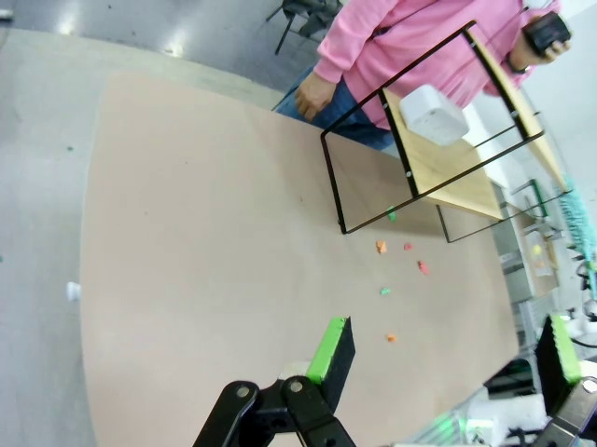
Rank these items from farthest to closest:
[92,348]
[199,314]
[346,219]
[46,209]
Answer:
1. [46,209]
2. [346,219]
3. [199,314]
4. [92,348]

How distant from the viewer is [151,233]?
0.414 meters

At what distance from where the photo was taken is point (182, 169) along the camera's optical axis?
0.485 metres

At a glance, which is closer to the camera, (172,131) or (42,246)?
(172,131)

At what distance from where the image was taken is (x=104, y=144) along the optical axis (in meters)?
0.389

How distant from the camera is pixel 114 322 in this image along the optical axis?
326 mm

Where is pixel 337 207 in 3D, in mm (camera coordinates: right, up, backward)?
(63, 68, -663)

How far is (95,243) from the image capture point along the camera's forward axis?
1.118 ft

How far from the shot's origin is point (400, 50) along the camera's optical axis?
0.578m

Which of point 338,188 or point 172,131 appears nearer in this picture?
point 172,131

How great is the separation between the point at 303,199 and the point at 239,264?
193 mm

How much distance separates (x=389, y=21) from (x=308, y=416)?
0.684 m

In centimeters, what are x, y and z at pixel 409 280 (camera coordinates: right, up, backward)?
(22.9, -8.8, -71.6)

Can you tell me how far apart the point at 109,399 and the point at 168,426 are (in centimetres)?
7.7

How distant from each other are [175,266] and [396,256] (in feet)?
1.555

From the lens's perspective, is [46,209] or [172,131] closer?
[172,131]

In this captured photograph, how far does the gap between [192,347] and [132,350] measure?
8.5cm

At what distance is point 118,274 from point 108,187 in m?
0.116

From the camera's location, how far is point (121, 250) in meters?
0.367

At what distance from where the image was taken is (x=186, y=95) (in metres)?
0.537

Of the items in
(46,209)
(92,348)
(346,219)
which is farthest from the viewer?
(46,209)

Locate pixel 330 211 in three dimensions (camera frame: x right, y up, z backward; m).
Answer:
(0.050, 0.057, -0.654)

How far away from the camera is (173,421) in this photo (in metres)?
0.332
